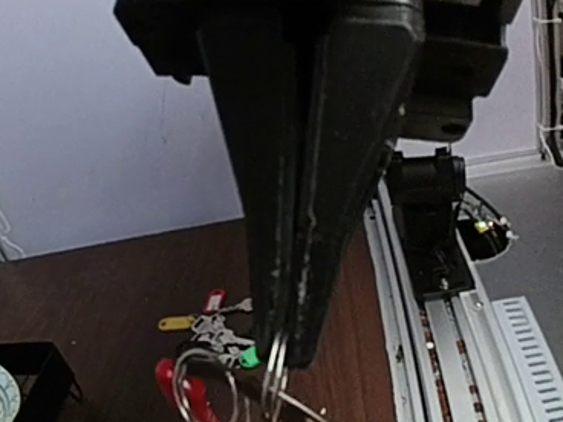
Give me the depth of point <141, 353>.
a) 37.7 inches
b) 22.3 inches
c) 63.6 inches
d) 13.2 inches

b) 22.3 inches

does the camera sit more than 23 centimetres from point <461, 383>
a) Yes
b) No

a) Yes

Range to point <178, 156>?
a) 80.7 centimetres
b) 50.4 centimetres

a) 80.7 centimetres

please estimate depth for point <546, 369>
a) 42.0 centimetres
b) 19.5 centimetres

a) 42.0 centimetres

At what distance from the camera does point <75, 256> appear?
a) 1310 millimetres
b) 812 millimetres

b) 812 millimetres

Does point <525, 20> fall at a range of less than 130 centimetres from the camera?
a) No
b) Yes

b) Yes

